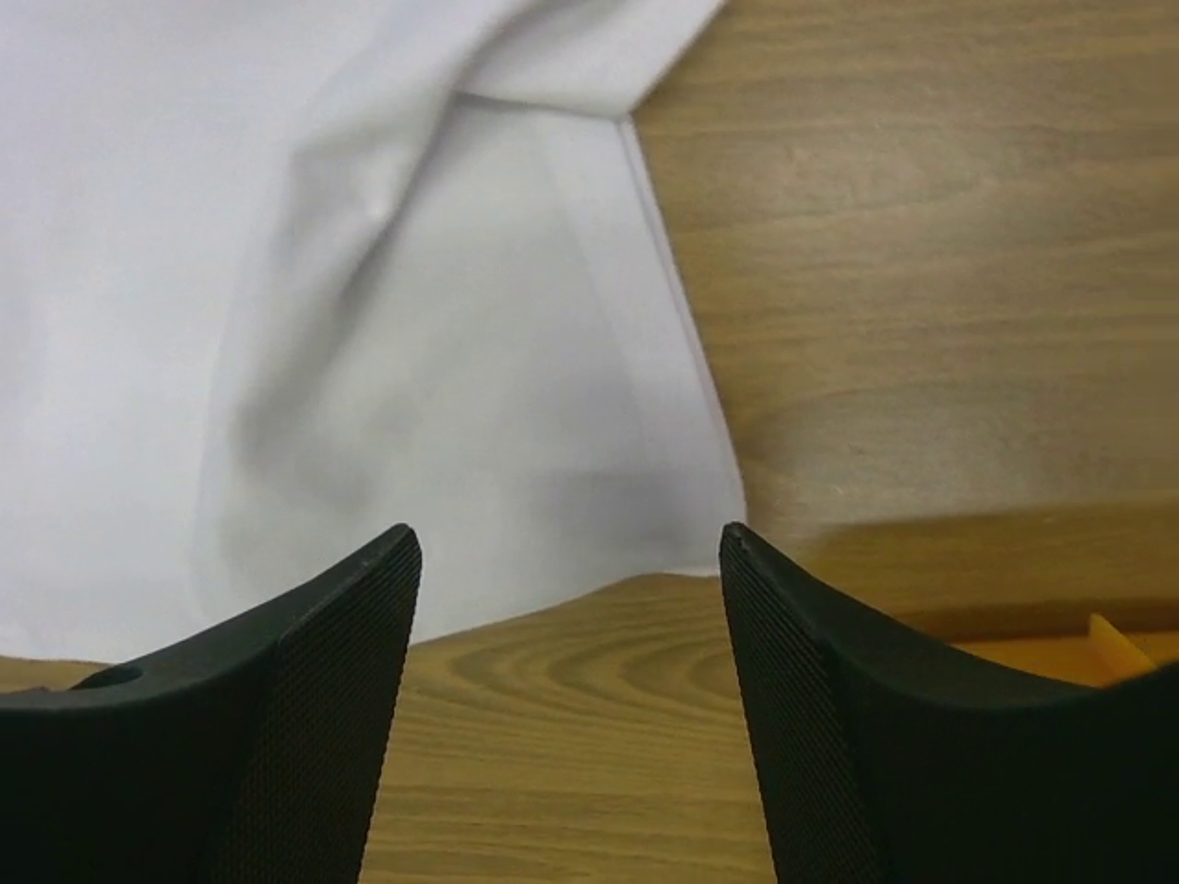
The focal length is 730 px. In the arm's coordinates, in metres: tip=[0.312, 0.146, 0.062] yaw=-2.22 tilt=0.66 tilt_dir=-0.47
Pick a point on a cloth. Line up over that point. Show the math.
Cloth: pixel (338, 271)
Where the gripper would land: (596, 478)
Offset right in the picture ~ -0.067 m
Offset up in the picture ~ 0.056 m
Picture right, in the arm's axes = (cos(yaw), sin(yaw)) = (cos(-2.22), sin(-2.22)) = (-0.605, -0.797)
Picture up, in the arm's axes = (-sin(yaw), cos(yaw)) = (0.797, -0.605)
Move = offset right * picture right + offset up * picture up = -0.067 * (-0.605, -0.797) + 0.056 * (0.797, -0.605) = (0.085, 0.020) m
Goal = tip + move = (0.312, 0.146) + (0.085, 0.020) = (0.397, 0.166) m
Length of the move = sqrt(0.085**2 + 0.020**2) = 0.087 m
Lined up before the move (within 0.02 m)? 0.087 >= 0.02, so no
